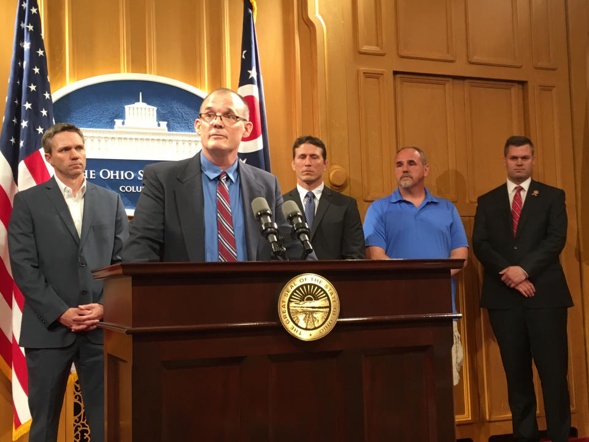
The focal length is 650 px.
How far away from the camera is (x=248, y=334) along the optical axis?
182cm

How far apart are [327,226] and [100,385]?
143 cm

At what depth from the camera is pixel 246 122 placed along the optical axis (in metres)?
2.51

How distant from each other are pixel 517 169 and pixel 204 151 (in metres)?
2.53

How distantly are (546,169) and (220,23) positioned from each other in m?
2.63

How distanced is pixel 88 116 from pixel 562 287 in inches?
123

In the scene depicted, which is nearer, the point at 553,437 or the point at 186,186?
the point at 186,186

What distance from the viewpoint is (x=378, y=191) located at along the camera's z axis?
4516 millimetres

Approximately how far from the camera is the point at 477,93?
16.1 ft

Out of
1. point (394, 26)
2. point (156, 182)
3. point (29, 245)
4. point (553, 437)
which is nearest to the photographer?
point (156, 182)

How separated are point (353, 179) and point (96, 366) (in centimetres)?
213

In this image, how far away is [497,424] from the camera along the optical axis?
181 inches

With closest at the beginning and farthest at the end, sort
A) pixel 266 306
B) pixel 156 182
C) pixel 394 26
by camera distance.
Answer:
pixel 266 306 → pixel 156 182 → pixel 394 26

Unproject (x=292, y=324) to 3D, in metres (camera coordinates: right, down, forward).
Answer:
(0.00, 0.29, 1.84)

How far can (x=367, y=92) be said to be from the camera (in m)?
4.57

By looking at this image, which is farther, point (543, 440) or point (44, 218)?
point (543, 440)

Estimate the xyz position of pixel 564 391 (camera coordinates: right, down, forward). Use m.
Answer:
(1.63, 1.03, 3.92)

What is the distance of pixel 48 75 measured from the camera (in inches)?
154

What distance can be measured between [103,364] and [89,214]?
29.8 inches

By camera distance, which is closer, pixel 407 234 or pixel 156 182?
pixel 156 182

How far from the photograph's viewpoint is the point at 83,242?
3.23 meters

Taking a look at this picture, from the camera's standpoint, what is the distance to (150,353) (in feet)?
5.69

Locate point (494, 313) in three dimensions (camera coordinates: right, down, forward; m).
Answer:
(1.26, 0.58, 4.10)
